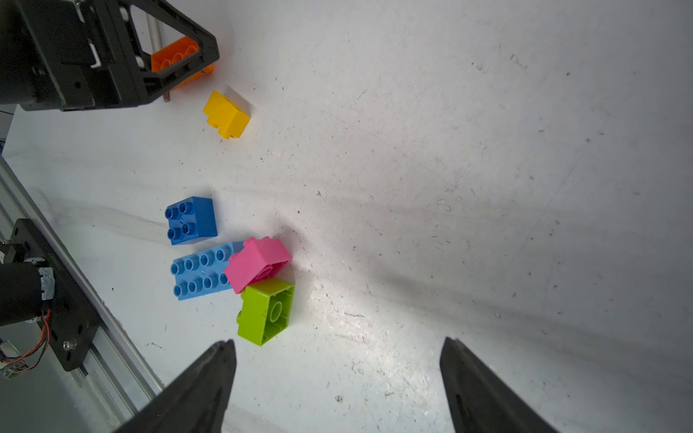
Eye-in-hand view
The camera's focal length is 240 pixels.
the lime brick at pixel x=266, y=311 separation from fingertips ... 0.073 m
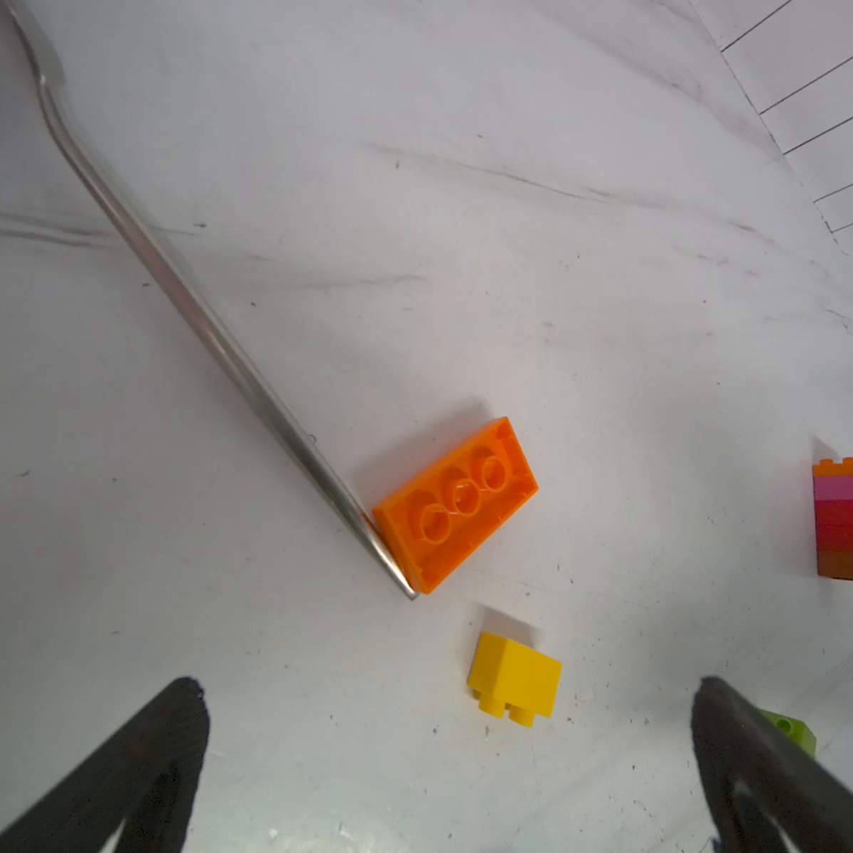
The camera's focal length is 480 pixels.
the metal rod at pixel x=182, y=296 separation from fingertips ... 0.118 m
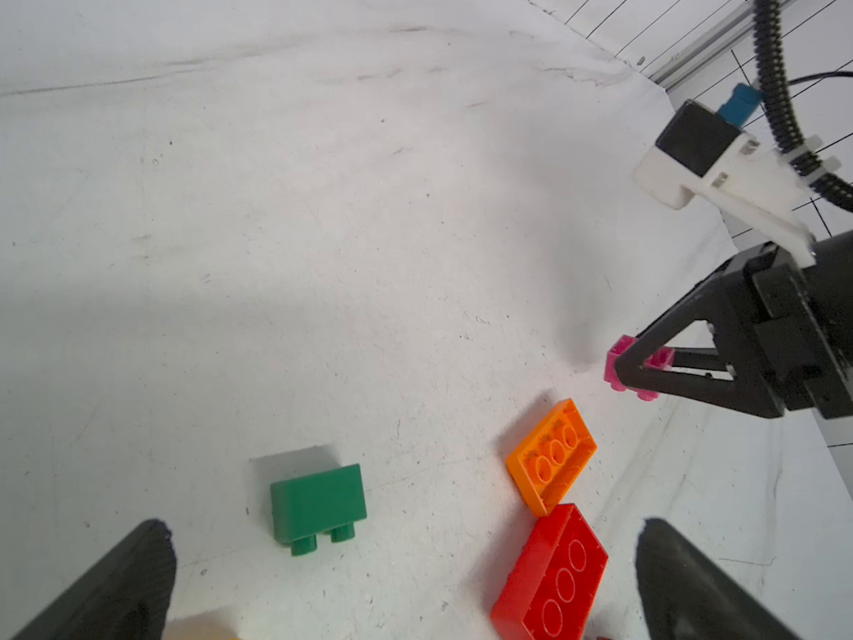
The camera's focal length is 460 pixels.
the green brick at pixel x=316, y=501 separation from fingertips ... 0.082 m
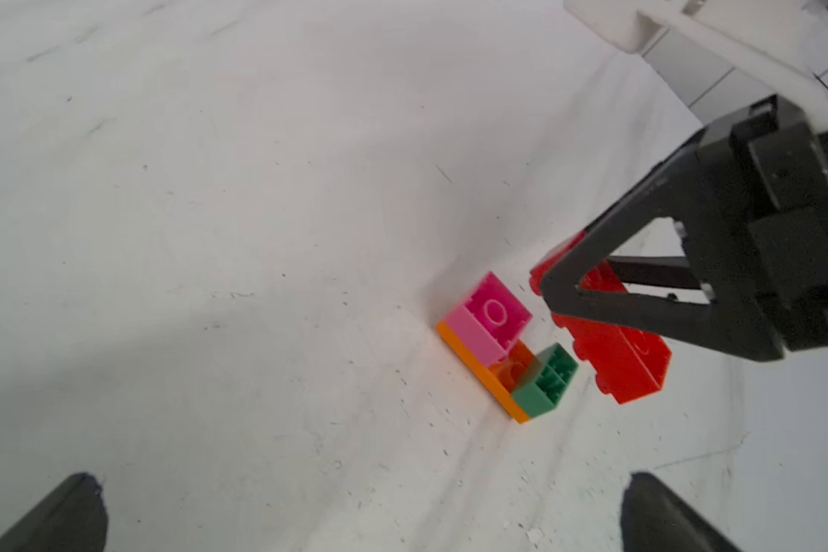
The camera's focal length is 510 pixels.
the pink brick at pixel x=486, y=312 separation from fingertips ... 0.175 m
